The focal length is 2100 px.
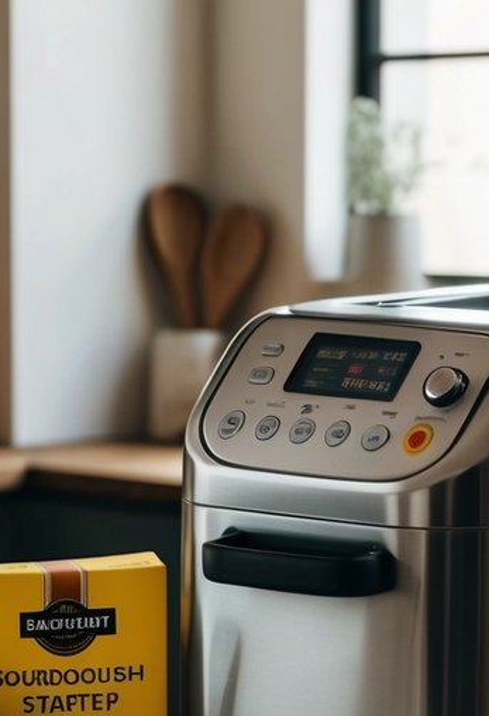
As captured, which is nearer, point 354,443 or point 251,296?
point 354,443

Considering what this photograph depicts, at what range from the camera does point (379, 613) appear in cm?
125

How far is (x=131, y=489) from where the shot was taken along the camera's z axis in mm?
3176

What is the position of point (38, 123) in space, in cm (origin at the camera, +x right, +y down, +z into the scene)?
(-34, -39, 352)

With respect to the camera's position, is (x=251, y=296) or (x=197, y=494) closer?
(x=197, y=494)

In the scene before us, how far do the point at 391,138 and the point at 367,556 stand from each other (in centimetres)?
253

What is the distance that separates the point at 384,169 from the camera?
143 inches

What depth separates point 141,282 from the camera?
3.75 metres

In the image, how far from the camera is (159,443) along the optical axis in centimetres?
362

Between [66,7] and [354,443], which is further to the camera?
[66,7]

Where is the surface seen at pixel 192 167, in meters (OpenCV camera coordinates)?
(-0.09, -0.35, 3.83)

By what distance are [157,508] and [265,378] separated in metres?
1.79

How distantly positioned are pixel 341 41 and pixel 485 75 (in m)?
0.29

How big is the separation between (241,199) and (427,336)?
251 cm

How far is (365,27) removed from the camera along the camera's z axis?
3803 mm

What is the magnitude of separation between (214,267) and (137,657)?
2391 mm

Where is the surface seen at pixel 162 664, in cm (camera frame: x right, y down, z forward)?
(-5, 20, 140)

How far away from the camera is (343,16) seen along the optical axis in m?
3.79

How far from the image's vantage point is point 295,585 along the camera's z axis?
4.21ft

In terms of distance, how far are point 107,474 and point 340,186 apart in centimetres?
86

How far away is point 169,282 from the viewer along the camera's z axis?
12.4 feet
